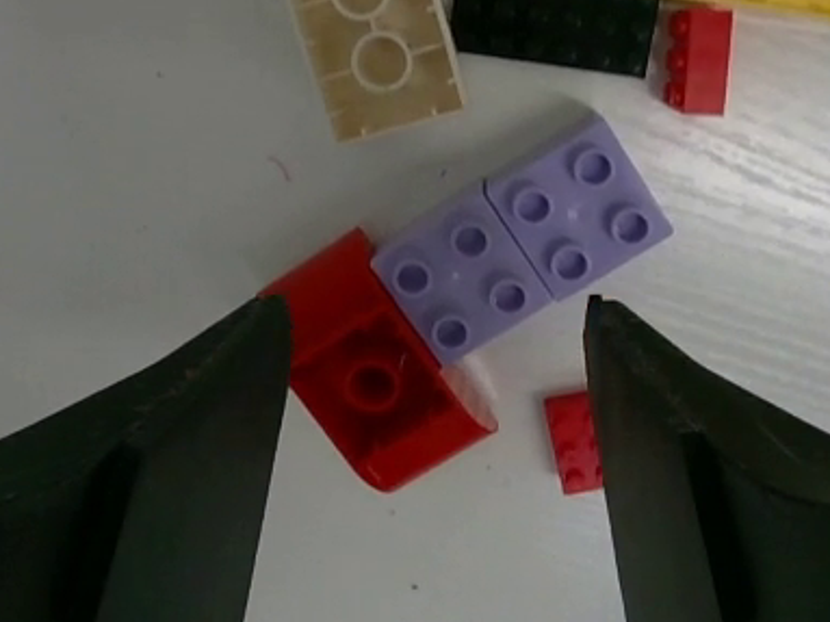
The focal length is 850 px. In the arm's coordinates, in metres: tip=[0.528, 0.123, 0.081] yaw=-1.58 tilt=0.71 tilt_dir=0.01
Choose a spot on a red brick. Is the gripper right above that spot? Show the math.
Red brick: at (378, 371)
Going straight down, the gripper lands at: (445, 259)
Error right in the picture ≈ -0.017 m
Error up in the picture ≈ -0.028 m
Picture right, in the arm's axes = (cos(yaw), sin(yaw)) = (cos(-1.58), sin(-1.58)) = (-0.009, -1.000)
Picture up, in the arm's axes = (-sin(yaw), cos(yaw)) = (1.000, -0.009)
Move = error right * picture right + error up * picture up = -0.017 * (-0.009, -1.000) + (-0.028) * (1.000, -0.009) = (-0.028, 0.017) m
Target = tip + move = (0.528, 0.123) + (-0.028, 0.017) = (0.500, 0.140) m
Distance to move = sqrt((-0.028)^2 + 0.017^2) = 0.033 m
Lined up (within 0.02 m)? 0.033 >= 0.02, so no
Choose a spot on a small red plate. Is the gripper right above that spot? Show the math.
Small red plate: at (573, 441)
Going straight down, the gripper lands at: (445, 259)
Error right in the picture ≈ 0.031 m
Error up in the picture ≈ -0.052 m
Picture right, in the arm's axes = (cos(yaw), sin(yaw)) = (cos(-1.58), sin(-1.58)) = (-0.009, -1.000)
Picture up, in the arm's axes = (-sin(yaw), cos(yaw)) = (1.000, -0.009)
Move = error right * picture right + error up * picture up = 0.031 * (-0.009, -1.000) + (-0.052) * (1.000, -0.009) = (-0.052, -0.031) m
Target = tip + move = (0.528, 0.123) + (-0.052, -0.031) = (0.476, 0.092) m
Distance to move = sqrt((-0.052)^2 + (-0.031)^2) = 0.061 m
Lined up (within 0.02 m)? 0.061 >= 0.02, so no
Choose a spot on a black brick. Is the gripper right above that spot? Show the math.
Black brick: at (555, 20)
Going straight down, the gripper lands at: (445, 259)
Error right in the picture ≈ 0.027 m
Error up in the picture ≈ 0.054 m
Picture right, in the arm's axes = (cos(yaw), sin(yaw)) = (cos(-1.58), sin(-1.58)) = (-0.009, -1.000)
Picture up, in the arm's axes = (-sin(yaw), cos(yaw)) = (1.000, -0.009)
Move = error right * picture right + error up * picture up = 0.027 * (-0.009, -1.000) + 0.054 * (1.000, -0.009) = (0.054, -0.027) m
Target = tip + move = (0.528, 0.123) + (0.054, -0.027) = (0.582, 0.096) m
Distance to move = sqrt(0.054^2 + (-0.027)^2) = 0.060 m
Lined up (within 0.02 m)? 0.060 >= 0.02, so no
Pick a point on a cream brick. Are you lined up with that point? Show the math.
Cream brick: at (367, 18)
Going straight down, the gripper lands at: (445, 259)
Error right in the picture ≈ -0.015 m
Error up in the picture ≈ 0.054 m
Picture right, in the arm's axes = (cos(yaw), sin(yaw)) = (cos(-1.58), sin(-1.58)) = (-0.009, -1.000)
Picture up, in the arm's axes = (-sin(yaw), cos(yaw)) = (1.000, -0.009)
Move = error right * picture right + error up * picture up = -0.015 * (-0.009, -1.000) + 0.054 * (1.000, -0.009) = (0.054, 0.015) m
Target = tip + move = (0.528, 0.123) + (0.054, 0.015) = (0.582, 0.138) m
Distance to move = sqrt(0.054^2 + 0.015^2) = 0.056 m
Lined up (within 0.02 m)? 0.056 >= 0.02, so no
